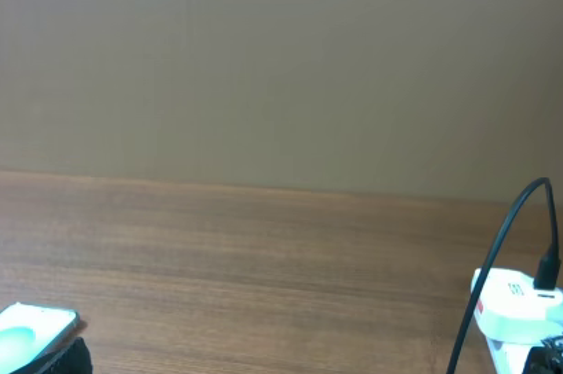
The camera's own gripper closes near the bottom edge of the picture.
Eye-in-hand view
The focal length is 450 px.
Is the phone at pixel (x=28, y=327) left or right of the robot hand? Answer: The phone at pixel (x=28, y=327)? left.
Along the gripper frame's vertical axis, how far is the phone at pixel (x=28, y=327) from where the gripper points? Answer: You'd move 0.170m down.
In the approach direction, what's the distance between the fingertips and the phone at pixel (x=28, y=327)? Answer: Approximately 0.212m.
